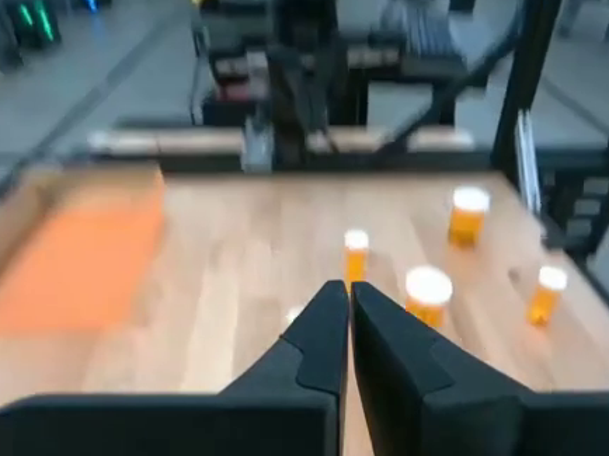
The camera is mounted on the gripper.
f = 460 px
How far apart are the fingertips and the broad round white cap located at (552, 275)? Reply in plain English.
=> Straight-line range from the fingertips to the broad round white cap located at (552, 275): 43.3 centimetres.
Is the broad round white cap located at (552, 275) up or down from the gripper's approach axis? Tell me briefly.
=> Move down.
